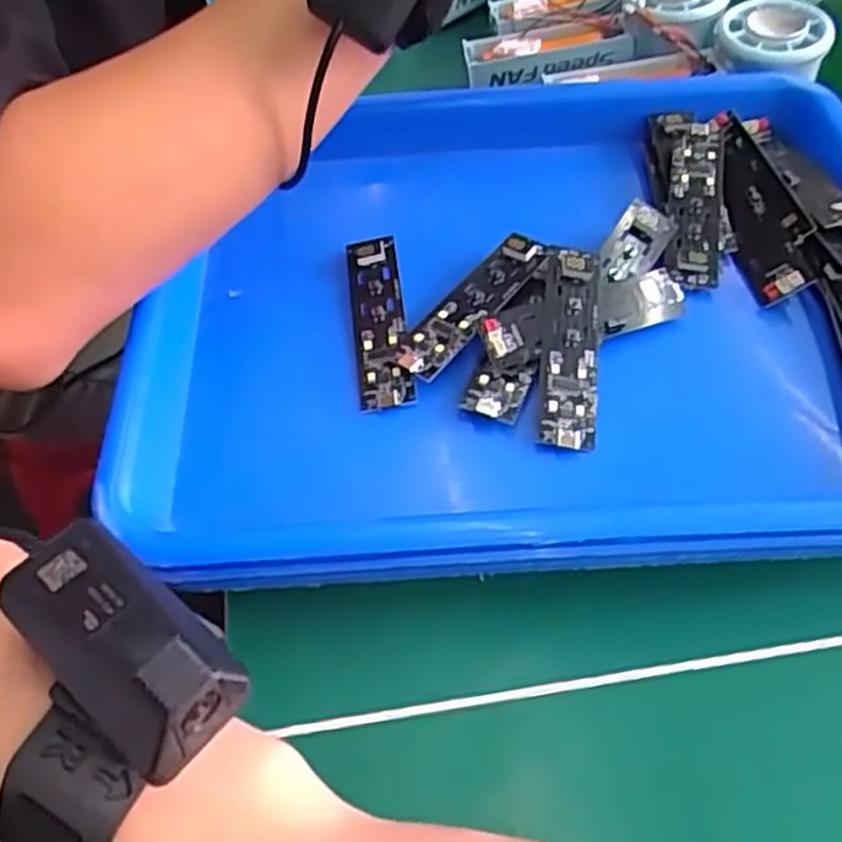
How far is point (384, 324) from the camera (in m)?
0.360
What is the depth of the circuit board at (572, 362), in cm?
33.9
